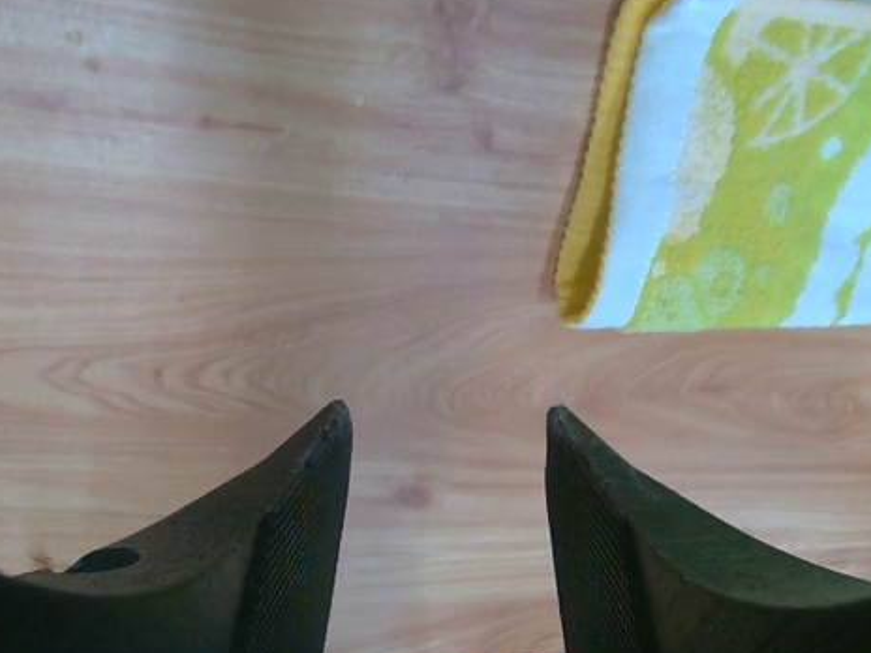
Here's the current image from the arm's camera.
Q: The lemon towel at (x=811, y=152) — how far ahead of the fingertips along the approach axis? [mm] Digits only.
A: 107
Q: To get my fingers lined up with the lemon towel at (x=811, y=152), which way and how far do I move sideways? [mm] Digits only. Count right as positive.
A: +113
